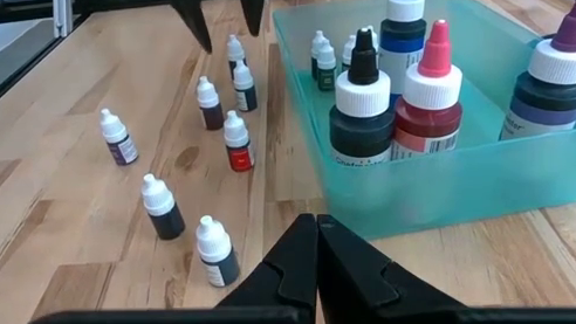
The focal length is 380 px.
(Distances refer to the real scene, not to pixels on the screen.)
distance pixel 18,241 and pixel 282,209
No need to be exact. 18 centimetres.
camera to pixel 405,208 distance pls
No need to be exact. 21 centimetres.
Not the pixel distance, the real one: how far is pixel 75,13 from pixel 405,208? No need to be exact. 65 centimetres.
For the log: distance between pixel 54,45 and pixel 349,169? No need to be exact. 56 centimetres.
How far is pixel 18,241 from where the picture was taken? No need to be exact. 26 centimetres.
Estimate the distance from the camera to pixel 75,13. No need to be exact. 63 centimetres.
